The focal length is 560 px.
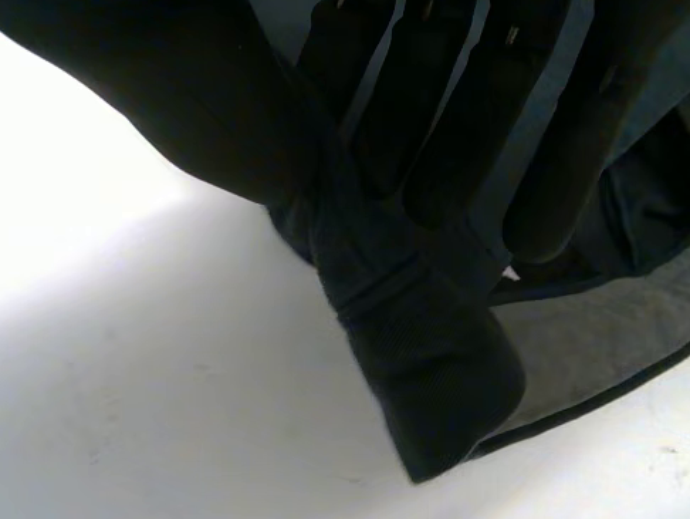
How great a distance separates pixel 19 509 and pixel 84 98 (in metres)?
0.136

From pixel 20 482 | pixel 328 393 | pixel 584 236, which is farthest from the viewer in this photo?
pixel 584 236

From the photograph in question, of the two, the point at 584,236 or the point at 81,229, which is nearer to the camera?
the point at 81,229

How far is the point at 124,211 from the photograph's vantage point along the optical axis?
0.642 ft

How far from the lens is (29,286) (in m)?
0.181

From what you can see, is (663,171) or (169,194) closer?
(169,194)

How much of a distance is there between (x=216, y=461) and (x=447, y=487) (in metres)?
0.082

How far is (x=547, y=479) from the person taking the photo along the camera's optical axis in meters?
0.212

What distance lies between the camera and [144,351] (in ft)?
0.605

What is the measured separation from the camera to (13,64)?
200 mm

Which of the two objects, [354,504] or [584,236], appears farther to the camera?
[584,236]

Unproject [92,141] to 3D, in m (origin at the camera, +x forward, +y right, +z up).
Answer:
(0.200, -0.089, 0.042)

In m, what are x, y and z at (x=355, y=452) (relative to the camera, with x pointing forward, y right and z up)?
(0.194, 0.004, -0.066)

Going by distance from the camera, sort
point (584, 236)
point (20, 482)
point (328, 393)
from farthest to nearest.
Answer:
point (584, 236) > point (328, 393) > point (20, 482)

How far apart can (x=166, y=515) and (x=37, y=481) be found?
3.8 centimetres

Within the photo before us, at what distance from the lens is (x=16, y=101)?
0.196 meters

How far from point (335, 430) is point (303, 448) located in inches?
0.50

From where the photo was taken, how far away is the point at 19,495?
0.165 meters

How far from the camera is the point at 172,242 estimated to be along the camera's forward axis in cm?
19.7

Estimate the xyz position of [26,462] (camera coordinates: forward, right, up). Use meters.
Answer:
(0.168, -0.093, -0.059)

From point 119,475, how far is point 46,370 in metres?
0.039

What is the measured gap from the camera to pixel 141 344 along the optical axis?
0.185 meters
